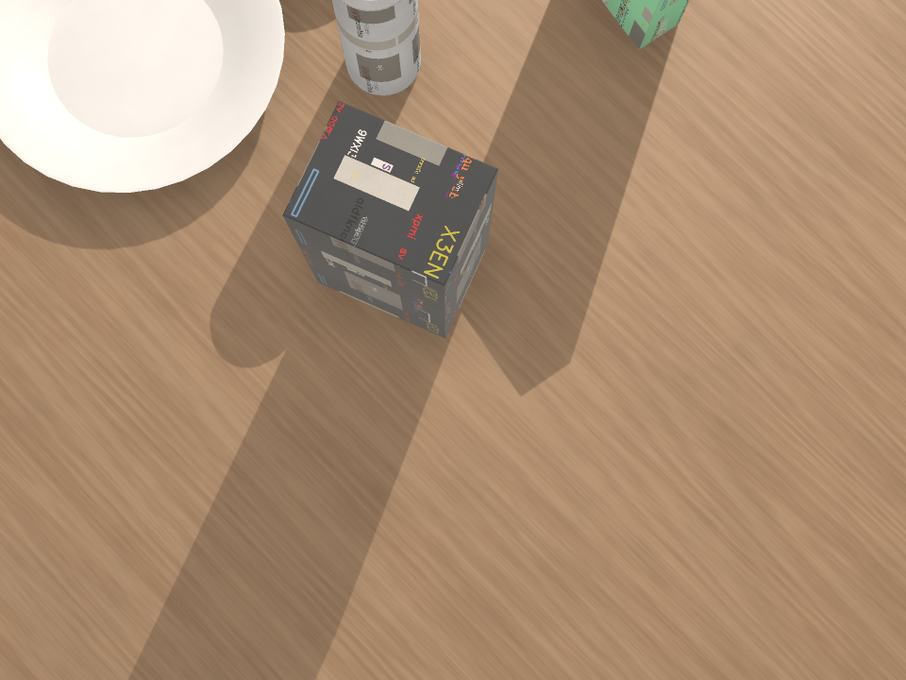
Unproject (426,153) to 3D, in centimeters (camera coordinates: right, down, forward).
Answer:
(-1.5, -10.1, 57.7)

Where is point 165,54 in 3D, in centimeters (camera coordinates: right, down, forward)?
(-20.4, -20.3, 75.4)

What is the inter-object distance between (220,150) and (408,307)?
17.7cm

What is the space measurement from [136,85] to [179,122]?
42 mm

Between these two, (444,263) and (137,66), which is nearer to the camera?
(444,263)

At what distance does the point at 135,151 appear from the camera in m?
0.737

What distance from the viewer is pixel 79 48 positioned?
0.754m

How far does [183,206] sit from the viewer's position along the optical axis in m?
0.739

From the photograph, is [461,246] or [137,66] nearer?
[461,246]

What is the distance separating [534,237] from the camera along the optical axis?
29.00 inches

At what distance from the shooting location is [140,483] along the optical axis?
706 millimetres

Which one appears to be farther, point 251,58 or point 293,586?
point 251,58

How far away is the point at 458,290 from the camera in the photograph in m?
0.659

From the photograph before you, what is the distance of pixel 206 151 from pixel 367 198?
0.203 metres

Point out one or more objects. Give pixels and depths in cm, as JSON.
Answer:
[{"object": "box", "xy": [393, 217], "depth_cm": 57.1}]

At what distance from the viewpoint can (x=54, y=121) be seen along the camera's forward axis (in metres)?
0.740

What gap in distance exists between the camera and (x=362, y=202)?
572 mm

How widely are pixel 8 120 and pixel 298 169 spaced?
0.657ft
